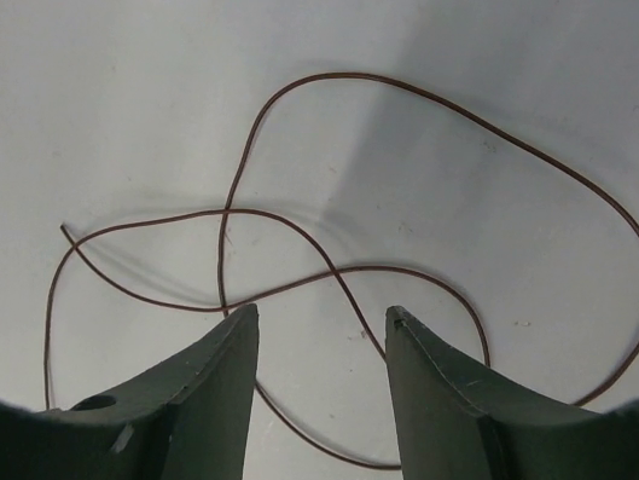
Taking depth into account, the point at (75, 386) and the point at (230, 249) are 14 centimeters apart.
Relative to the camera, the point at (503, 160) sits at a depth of 16 centimeters.
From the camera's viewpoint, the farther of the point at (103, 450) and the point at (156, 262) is the point at (156, 262).
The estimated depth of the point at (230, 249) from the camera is 20 centimeters.
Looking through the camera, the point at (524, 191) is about 16 centimeters away.
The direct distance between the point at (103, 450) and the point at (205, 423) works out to 4 centimeters.
